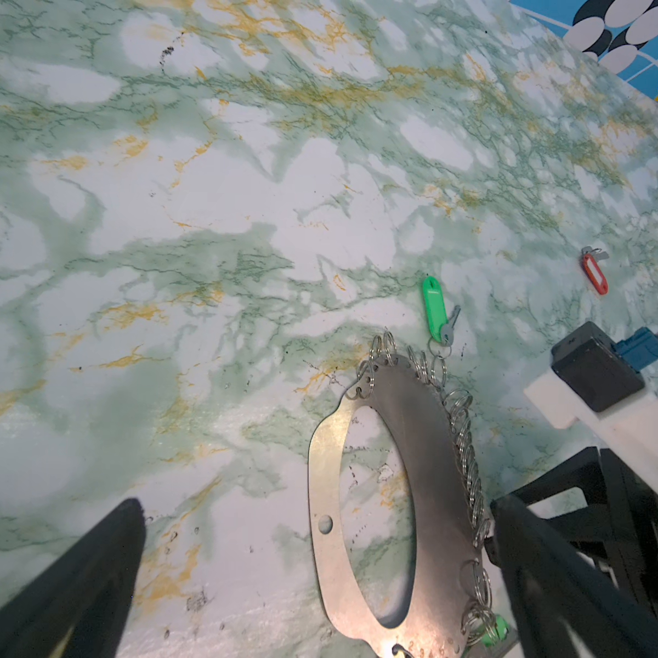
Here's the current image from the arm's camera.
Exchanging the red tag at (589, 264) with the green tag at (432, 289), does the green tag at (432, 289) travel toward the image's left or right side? Right
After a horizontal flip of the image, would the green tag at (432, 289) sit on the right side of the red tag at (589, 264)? Yes
